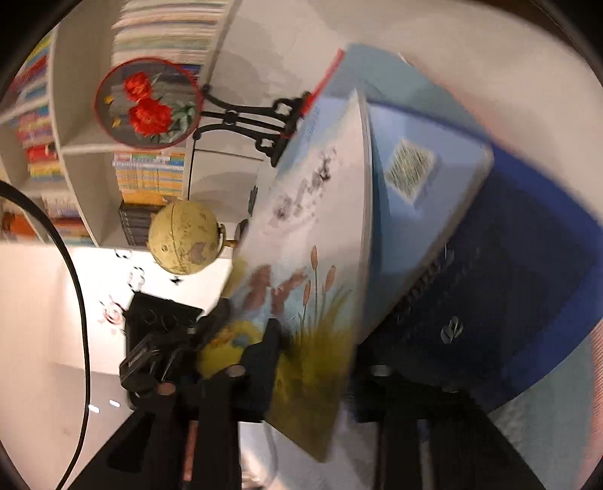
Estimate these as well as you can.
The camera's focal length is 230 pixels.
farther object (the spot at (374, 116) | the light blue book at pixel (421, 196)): spot at (374, 116)
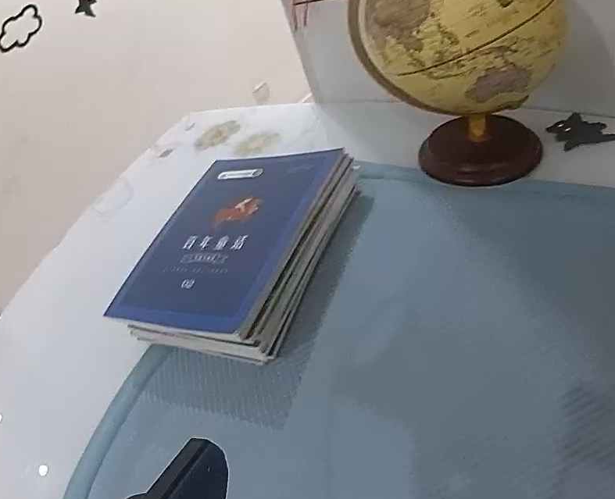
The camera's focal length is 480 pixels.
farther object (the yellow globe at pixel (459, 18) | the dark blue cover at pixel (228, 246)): dark blue cover
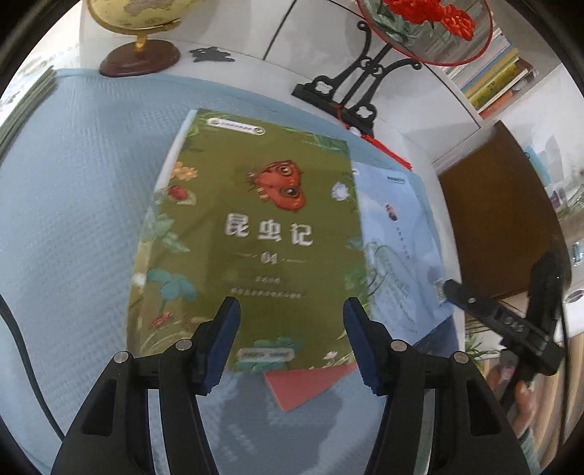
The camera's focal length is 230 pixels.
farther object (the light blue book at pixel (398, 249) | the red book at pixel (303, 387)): light blue book
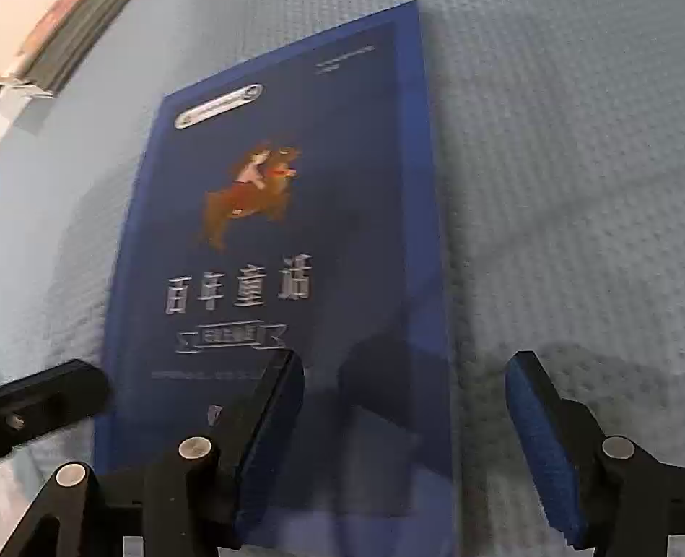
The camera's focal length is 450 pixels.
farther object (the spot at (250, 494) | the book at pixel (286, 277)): book at pixel (286, 277)
